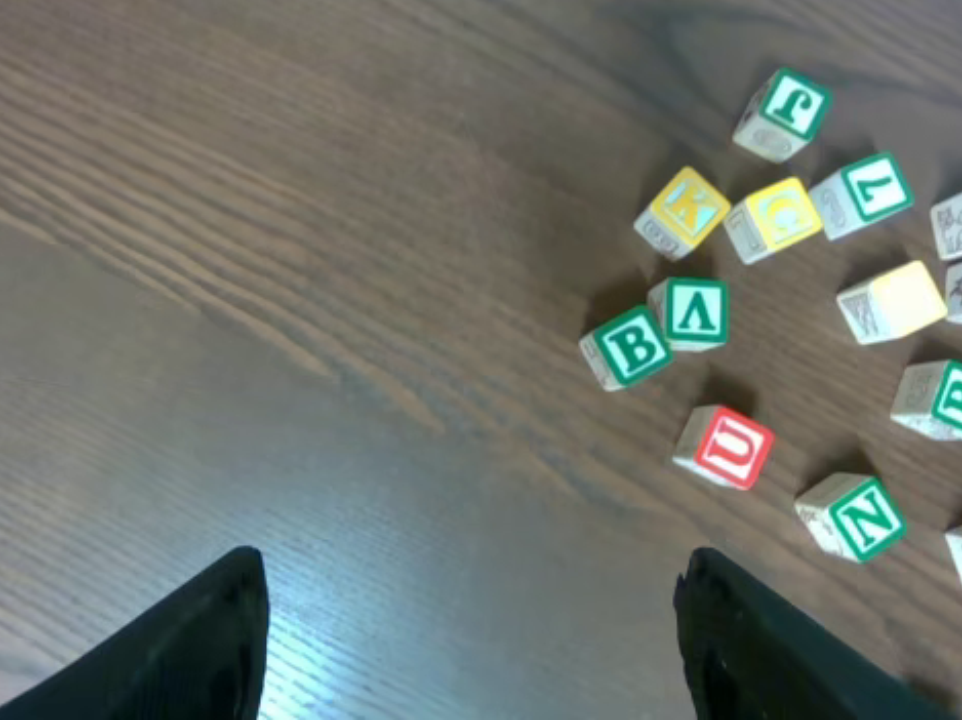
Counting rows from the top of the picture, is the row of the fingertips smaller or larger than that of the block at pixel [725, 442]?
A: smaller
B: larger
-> B
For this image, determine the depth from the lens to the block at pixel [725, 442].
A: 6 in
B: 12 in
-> B
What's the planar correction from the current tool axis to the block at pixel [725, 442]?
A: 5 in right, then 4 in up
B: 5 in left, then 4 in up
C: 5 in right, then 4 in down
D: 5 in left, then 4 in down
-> C
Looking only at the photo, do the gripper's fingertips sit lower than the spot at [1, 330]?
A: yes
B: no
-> A
